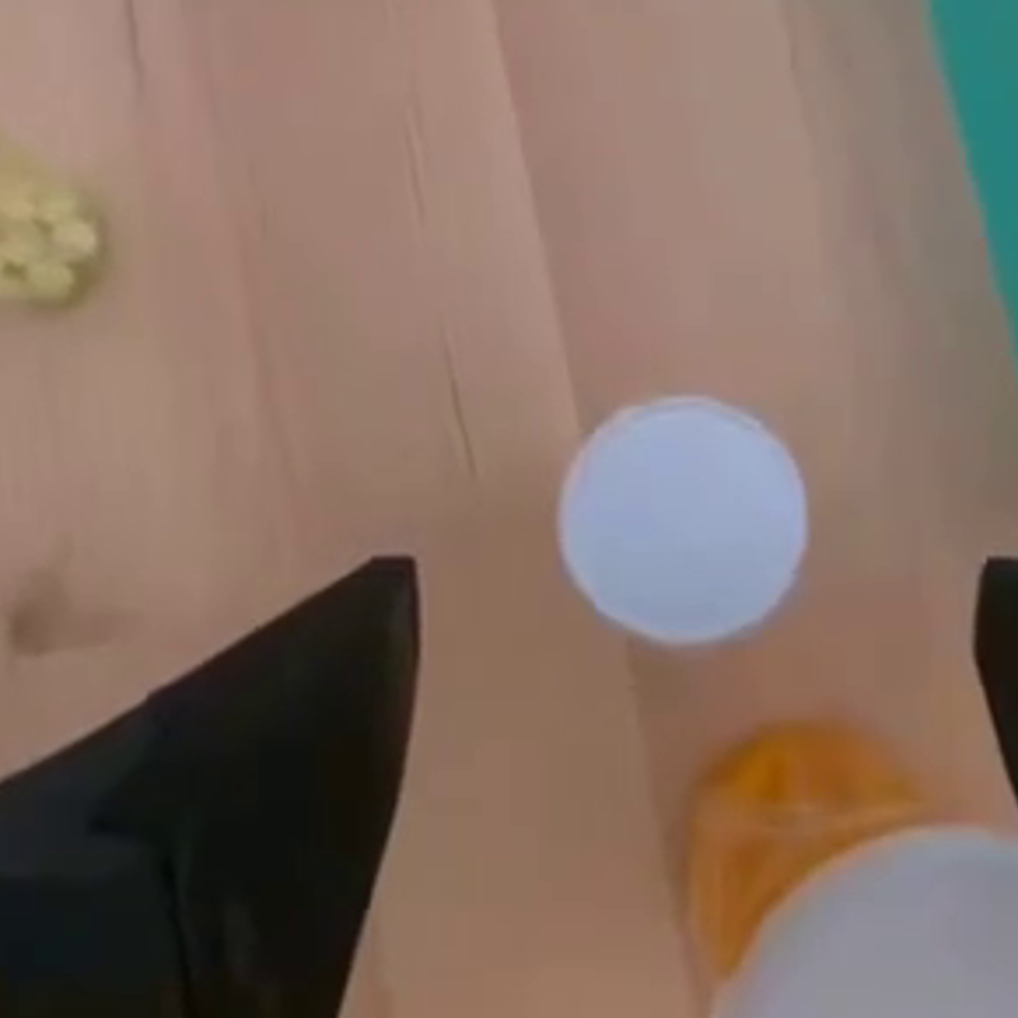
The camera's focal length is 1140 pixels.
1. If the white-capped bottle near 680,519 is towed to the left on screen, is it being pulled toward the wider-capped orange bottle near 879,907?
No.
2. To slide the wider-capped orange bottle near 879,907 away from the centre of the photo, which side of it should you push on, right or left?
Left.
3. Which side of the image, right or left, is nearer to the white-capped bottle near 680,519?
Right.
